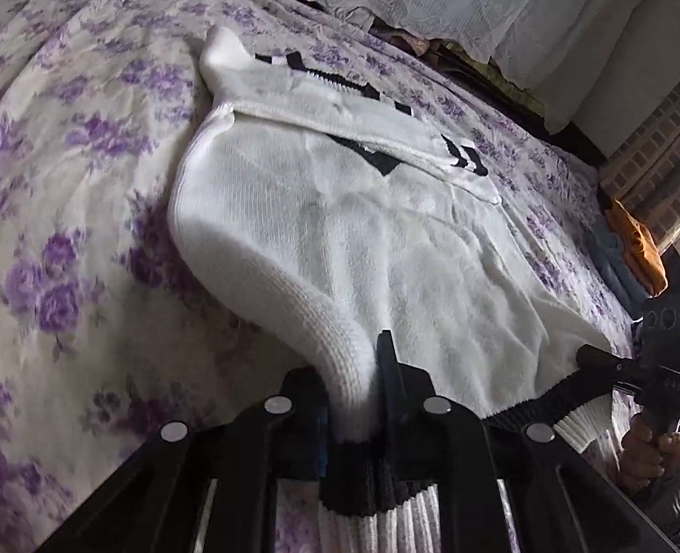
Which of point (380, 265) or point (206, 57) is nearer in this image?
point (380, 265)

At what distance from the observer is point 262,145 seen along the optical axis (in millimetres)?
229

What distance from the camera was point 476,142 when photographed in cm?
52.7

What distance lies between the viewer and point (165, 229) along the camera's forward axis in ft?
0.488

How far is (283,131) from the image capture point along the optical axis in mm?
255

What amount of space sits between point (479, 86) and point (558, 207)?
1.329 feet

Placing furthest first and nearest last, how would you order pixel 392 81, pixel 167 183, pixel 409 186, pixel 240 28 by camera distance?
1. pixel 392 81
2. pixel 240 28
3. pixel 409 186
4. pixel 167 183

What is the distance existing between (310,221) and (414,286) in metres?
0.078

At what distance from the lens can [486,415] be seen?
17.2 cm

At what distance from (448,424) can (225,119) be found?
0.800ft

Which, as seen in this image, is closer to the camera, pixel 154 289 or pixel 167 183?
pixel 154 289

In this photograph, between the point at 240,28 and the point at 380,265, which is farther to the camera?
the point at 240,28

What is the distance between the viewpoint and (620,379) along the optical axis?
17.6cm

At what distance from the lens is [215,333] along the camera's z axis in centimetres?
13.9

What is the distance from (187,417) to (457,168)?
390 mm

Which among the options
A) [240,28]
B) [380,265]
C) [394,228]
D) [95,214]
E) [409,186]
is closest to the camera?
[95,214]

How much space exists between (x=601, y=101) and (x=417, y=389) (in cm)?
121.2

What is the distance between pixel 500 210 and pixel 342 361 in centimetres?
38.2

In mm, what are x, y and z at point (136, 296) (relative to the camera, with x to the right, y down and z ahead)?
(-86, 10, 124)

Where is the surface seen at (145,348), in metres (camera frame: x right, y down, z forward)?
(-0.078, 0.029, 0.117)

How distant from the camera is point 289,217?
0.195 meters

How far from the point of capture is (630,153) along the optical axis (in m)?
0.631

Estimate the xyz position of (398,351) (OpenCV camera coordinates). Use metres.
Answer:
(0.031, 0.041, 0.177)
